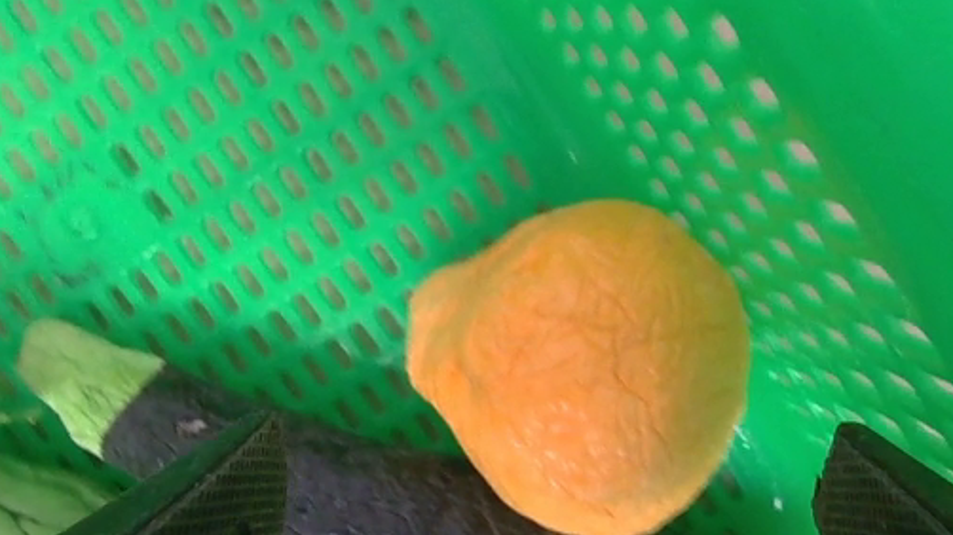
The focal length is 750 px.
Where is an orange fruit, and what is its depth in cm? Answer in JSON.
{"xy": [581, 365], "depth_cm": 10.2}
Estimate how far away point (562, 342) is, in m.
0.103
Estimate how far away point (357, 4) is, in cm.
14.8
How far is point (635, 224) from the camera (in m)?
0.115
